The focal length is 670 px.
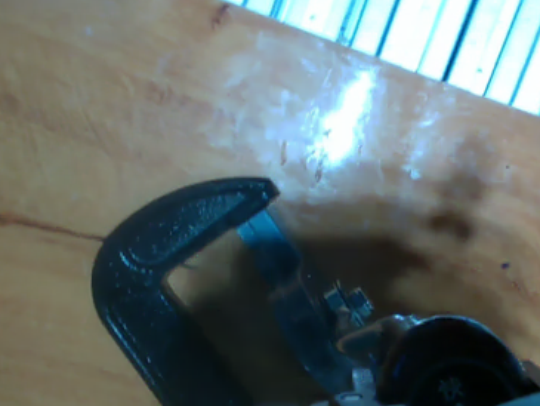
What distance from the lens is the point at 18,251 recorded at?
0.45 meters

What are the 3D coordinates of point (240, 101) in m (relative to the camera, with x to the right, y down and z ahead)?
(-0.019, -0.065, 0.433)

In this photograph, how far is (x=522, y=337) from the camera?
0.43 meters

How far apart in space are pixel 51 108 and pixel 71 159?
34 millimetres

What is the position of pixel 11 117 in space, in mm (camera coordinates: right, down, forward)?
(-163, -54, 443)

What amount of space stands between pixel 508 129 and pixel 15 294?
0.34 meters

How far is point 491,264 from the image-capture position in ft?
1.41

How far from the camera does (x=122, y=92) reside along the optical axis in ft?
1.44

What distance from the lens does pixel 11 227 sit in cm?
44.7

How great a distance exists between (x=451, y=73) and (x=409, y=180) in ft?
0.24

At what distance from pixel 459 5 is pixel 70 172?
0.888 ft

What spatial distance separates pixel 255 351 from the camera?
1.449 feet

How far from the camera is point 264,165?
0.43 metres

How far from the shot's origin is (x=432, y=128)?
0.43m

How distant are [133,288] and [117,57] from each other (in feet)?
0.48

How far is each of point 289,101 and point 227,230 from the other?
3.60 inches

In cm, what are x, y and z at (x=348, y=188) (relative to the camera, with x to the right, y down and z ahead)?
(5.1, -0.9, 43.2)

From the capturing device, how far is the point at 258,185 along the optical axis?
1.342 ft
